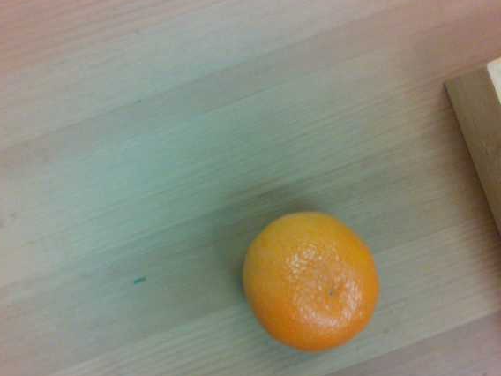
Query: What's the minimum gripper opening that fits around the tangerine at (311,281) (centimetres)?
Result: about 4.8cm
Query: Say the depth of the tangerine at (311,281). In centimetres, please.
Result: about 19.1cm
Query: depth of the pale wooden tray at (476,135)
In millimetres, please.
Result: about 221mm
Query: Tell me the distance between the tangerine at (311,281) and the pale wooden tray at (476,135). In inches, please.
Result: about 3.8in
